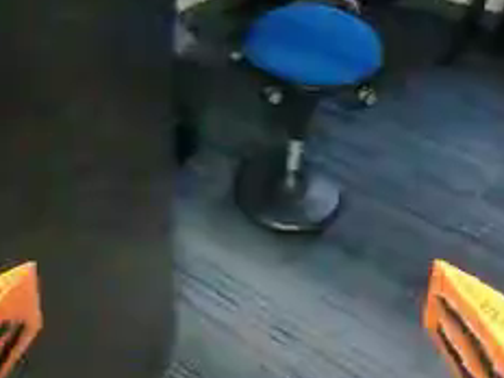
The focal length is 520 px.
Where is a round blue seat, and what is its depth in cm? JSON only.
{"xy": [305, 44], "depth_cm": 120.5}
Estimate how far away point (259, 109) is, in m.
1.99
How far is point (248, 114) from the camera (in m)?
1.96
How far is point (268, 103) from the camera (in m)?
2.02
